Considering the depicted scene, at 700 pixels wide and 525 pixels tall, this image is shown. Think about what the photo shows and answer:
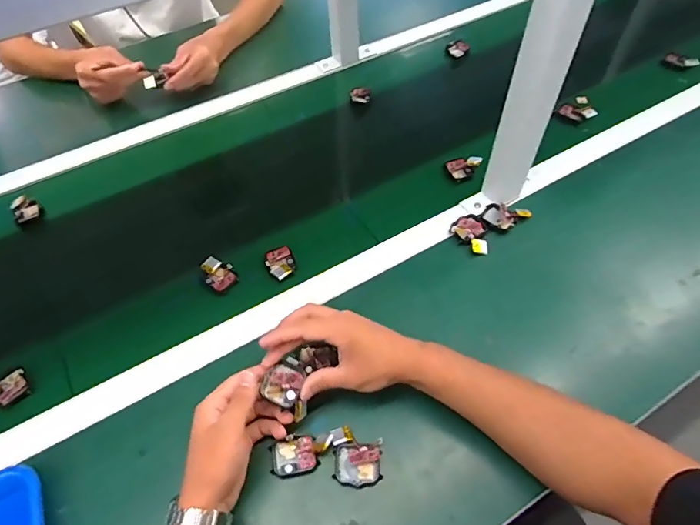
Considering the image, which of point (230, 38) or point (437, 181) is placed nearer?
point (437, 181)

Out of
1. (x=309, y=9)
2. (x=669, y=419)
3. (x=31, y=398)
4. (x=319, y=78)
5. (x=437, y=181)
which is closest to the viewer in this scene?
(x=31, y=398)

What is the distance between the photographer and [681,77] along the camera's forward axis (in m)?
0.787

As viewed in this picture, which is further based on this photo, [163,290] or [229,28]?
[229,28]

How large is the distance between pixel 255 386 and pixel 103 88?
606mm

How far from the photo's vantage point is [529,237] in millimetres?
601

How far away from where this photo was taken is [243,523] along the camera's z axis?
1.378 feet

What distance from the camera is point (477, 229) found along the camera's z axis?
595 millimetres

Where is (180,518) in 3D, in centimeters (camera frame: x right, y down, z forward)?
(-14.0, 21.2, 37.4)

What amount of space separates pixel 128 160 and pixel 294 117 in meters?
0.291

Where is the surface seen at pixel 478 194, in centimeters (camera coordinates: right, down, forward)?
(18.3, -9.7, 64.3)

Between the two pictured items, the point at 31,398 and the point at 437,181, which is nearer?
the point at 31,398

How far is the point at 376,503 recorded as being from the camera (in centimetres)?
43.4

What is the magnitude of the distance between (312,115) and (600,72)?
1.081 m

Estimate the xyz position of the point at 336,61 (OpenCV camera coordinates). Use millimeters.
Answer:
(-26, -374, 844)

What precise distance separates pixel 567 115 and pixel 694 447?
1191 millimetres

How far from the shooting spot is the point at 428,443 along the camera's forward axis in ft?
1.525

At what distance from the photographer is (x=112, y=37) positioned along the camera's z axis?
0.980 metres

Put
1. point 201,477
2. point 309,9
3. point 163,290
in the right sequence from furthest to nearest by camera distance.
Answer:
point 309,9, point 163,290, point 201,477

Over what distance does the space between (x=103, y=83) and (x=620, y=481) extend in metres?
0.862

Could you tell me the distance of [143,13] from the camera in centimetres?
96.9

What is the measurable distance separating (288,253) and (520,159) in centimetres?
32.5

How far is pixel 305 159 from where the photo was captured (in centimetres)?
86.0
